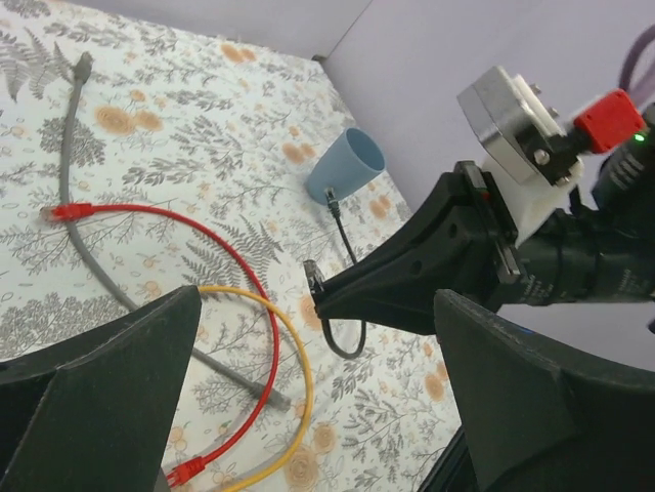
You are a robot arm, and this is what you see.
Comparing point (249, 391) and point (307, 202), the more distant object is point (307, 202).
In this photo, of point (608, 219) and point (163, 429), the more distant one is point (608, 219).
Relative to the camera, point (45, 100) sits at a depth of 0.398 m.
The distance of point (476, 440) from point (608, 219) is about 0.172 m.
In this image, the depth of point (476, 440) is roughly 0.111 m.
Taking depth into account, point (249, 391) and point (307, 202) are 0.294 m apart.
